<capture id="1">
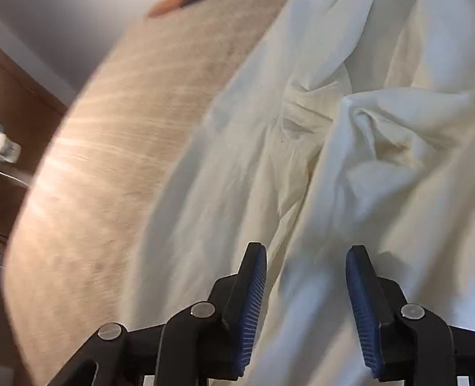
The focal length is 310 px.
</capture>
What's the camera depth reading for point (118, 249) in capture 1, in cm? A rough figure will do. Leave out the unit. 23
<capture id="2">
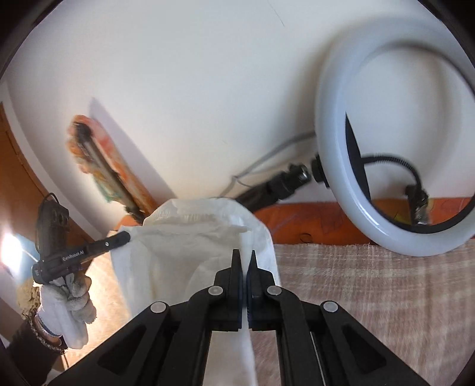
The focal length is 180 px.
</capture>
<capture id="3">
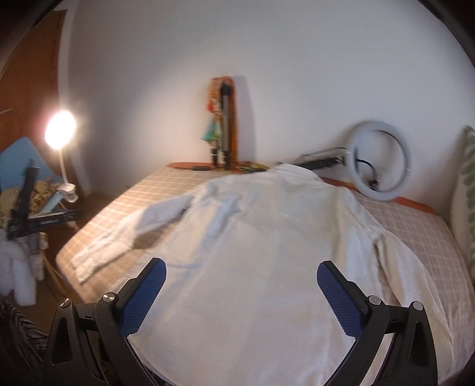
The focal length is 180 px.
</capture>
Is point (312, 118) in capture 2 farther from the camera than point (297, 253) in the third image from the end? yes
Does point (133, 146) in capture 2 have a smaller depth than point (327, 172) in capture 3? yes
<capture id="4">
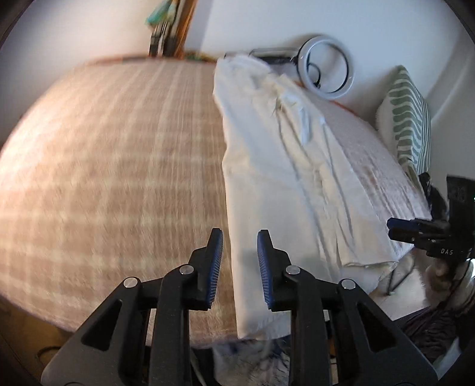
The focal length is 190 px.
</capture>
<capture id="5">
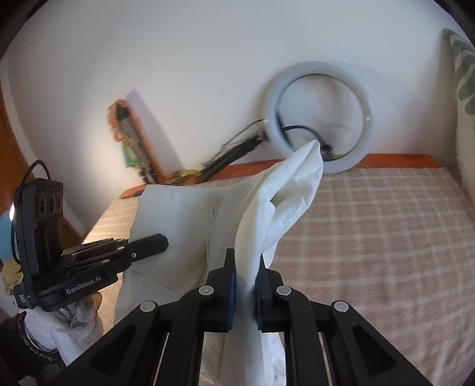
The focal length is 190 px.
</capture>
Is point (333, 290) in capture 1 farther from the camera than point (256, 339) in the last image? yes
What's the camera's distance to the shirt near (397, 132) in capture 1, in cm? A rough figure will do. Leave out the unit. 13
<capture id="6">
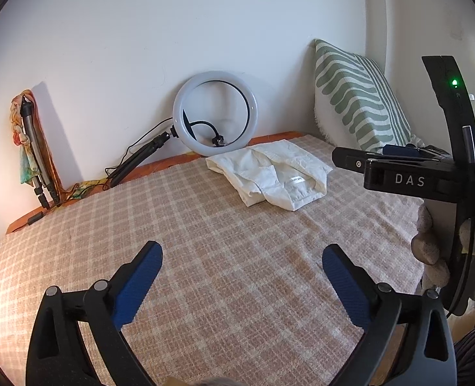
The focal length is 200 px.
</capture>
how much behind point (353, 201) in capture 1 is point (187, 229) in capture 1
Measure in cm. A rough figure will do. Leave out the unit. 6
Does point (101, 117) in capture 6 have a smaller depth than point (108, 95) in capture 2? no
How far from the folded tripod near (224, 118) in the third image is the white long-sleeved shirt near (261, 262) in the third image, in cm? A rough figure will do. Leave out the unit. 47
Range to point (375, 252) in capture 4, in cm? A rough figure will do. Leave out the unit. 18
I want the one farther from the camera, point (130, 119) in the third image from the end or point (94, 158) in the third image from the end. point (130, 119) in the third image from the end
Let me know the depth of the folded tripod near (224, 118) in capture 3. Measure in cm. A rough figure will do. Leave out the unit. 56
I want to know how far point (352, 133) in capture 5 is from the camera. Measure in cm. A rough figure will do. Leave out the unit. 38
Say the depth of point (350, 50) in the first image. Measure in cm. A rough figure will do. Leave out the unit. 18
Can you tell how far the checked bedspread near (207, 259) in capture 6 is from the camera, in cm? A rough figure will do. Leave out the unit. 29
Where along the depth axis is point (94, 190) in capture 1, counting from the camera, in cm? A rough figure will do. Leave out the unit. 30
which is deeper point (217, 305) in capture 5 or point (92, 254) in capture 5 point (92, 254) in capture 5
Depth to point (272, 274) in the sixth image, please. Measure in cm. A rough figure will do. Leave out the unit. 26
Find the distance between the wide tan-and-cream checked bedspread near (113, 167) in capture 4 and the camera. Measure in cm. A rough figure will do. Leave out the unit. 18
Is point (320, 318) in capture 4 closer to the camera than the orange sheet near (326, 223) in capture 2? yes
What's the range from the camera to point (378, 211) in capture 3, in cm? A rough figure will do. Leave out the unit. 41
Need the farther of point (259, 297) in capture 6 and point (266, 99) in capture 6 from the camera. point (266, 99) in capture 6
